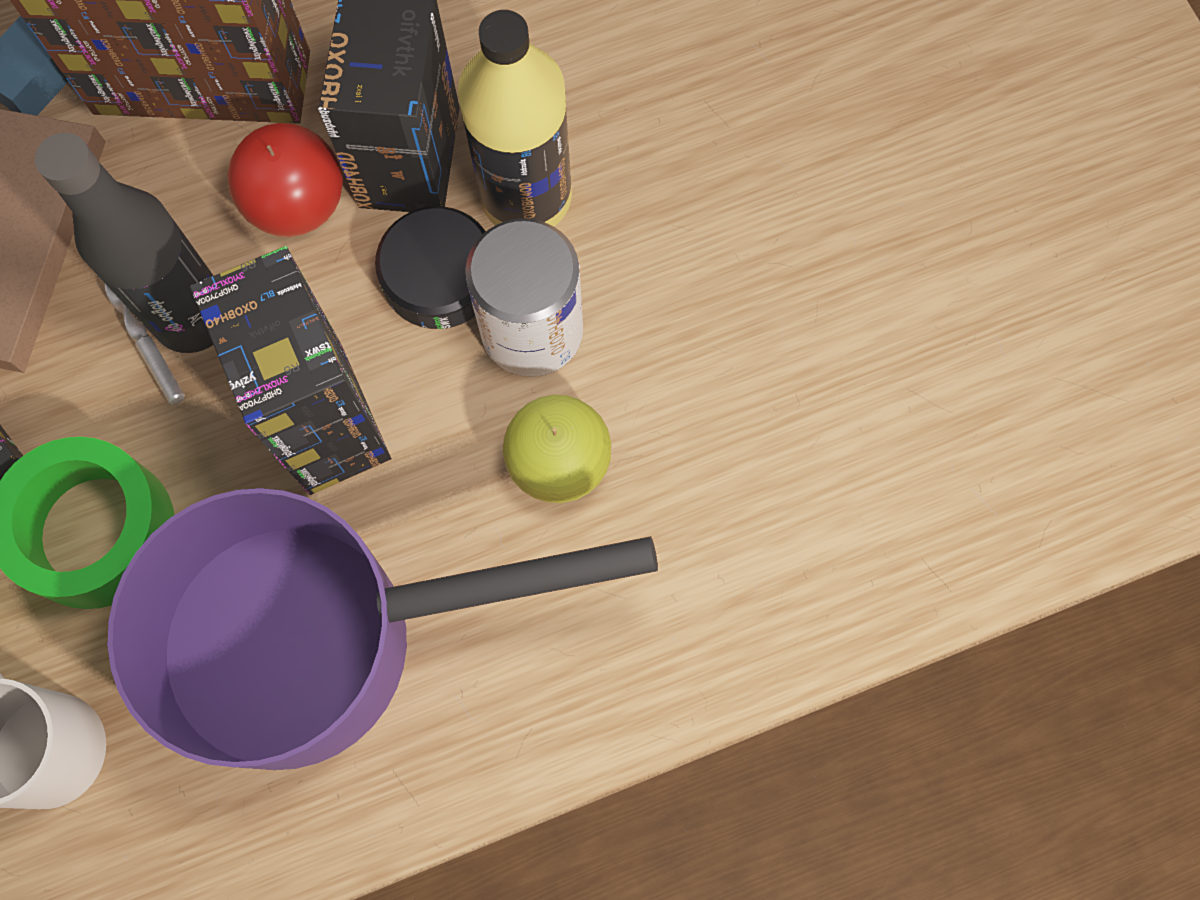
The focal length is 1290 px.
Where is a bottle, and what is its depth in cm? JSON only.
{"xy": [516, 124], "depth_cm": 81.7}
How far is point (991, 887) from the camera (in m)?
1.70
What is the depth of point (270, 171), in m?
0.90
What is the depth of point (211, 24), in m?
0.87
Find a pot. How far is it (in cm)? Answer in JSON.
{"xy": [289, 626], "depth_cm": 87.4}
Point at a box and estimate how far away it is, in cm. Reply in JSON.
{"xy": [391, 102], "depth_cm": 83.5}
